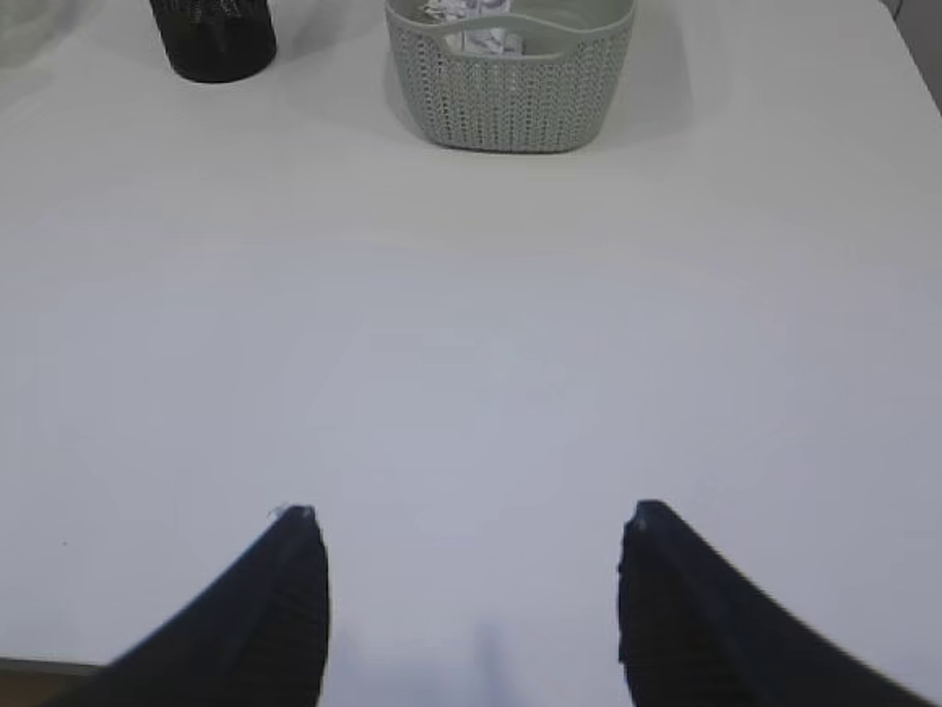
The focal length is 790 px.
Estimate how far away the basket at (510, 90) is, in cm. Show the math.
Real size ~ 13.6 cm
Opposite edges: (398, 77), (619, 77)
Apparent size = 619 - 398 = 221 px
Depth = focal length * real size / apparent size = 790 * 13.6 / 221 = 48.6 cm
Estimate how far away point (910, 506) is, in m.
0.36
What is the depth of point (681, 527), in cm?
10.7
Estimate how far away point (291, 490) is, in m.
0.37
